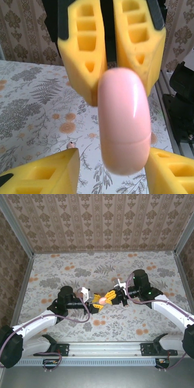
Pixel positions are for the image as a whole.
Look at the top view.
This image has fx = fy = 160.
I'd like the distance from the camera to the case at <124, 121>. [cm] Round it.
6
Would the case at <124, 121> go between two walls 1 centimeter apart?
No
